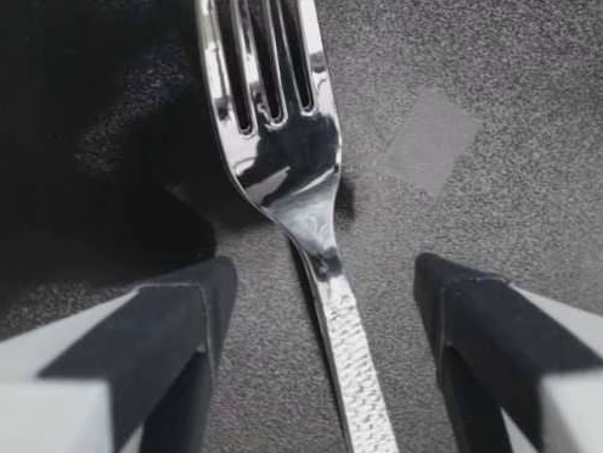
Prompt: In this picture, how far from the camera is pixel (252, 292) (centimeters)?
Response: 17

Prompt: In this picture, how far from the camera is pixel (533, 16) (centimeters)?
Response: 16

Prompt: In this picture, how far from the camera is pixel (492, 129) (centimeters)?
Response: 17

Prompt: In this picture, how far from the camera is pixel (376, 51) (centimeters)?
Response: 16

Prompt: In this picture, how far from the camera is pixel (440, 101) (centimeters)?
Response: 17

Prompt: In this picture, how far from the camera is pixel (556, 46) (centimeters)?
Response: 17

